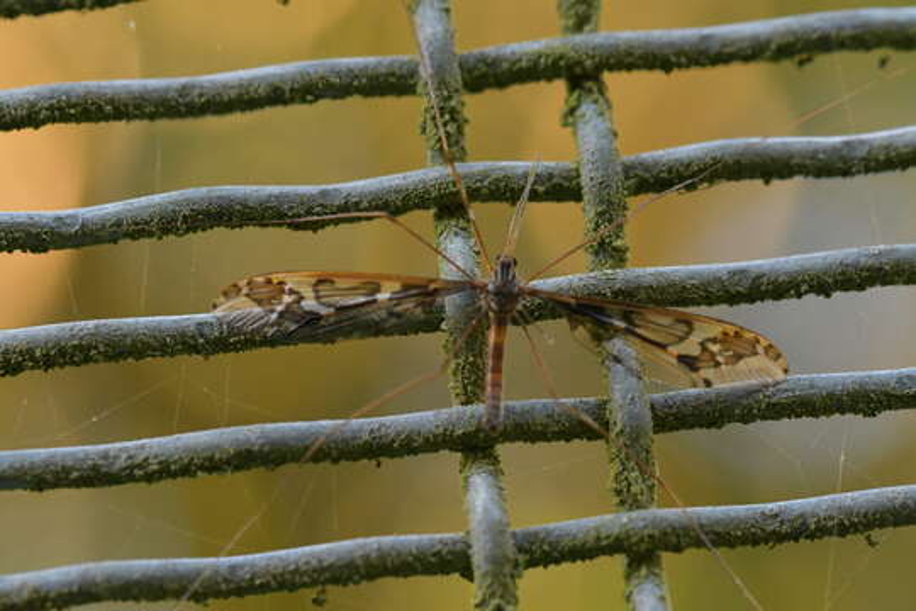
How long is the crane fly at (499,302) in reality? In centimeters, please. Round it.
5cm.
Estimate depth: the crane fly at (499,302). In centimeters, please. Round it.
14cm.
